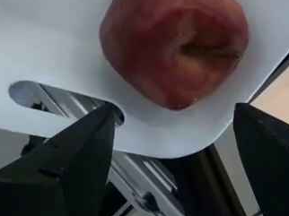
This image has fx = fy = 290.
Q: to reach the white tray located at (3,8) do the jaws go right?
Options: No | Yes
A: No
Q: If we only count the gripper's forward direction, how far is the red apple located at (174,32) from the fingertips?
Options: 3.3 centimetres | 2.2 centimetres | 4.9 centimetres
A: 2.2 centimetres
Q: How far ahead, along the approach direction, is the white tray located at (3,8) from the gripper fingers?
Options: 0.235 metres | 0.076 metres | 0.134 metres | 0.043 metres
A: 0.076 metres
